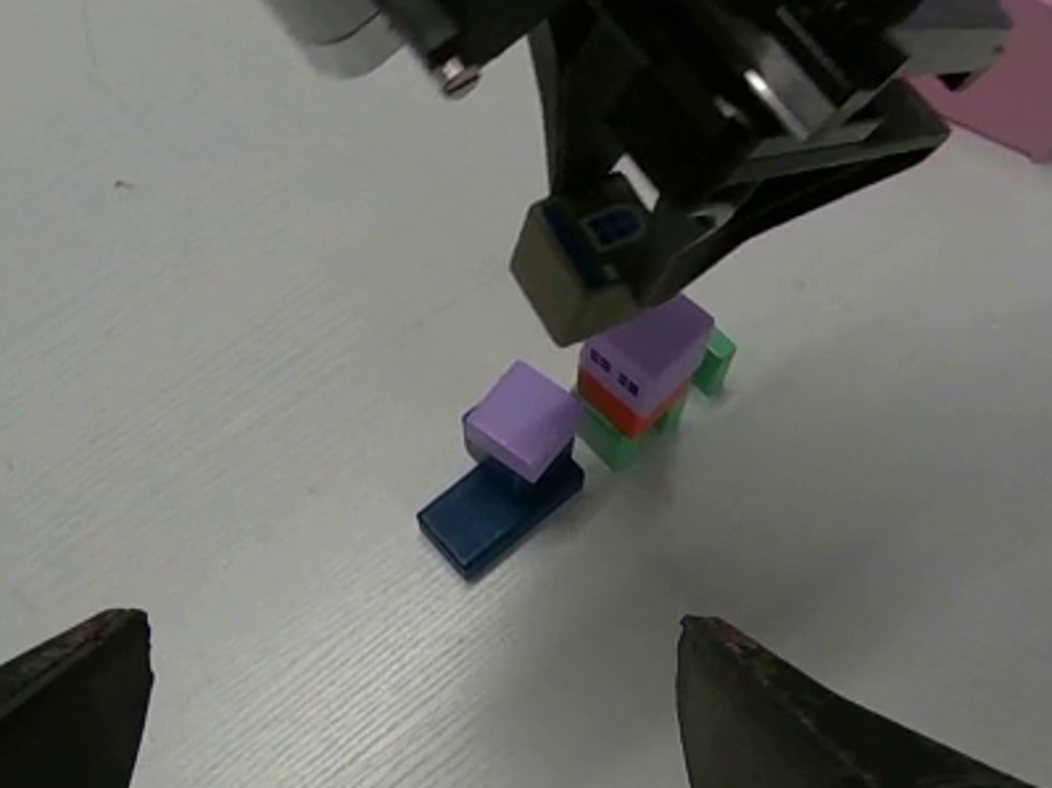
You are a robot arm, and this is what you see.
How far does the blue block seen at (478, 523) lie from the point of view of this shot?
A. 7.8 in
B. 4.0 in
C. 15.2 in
C
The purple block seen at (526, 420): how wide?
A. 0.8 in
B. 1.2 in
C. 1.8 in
B
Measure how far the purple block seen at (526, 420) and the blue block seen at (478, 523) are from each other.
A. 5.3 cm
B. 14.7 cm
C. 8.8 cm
A
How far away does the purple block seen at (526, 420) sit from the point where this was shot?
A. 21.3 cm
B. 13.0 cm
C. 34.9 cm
C
